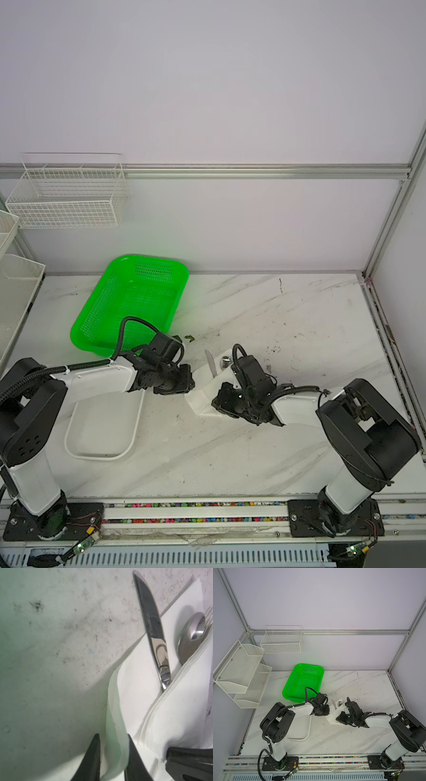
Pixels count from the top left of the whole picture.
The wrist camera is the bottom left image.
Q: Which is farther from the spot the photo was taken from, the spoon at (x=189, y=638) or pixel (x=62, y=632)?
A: spoon at (x=189, y=638)
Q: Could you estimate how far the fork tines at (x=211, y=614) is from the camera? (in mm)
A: 138
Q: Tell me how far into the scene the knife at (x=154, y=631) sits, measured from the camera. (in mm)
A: 108
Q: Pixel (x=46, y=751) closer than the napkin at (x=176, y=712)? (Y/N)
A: Y
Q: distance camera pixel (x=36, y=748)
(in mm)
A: 86
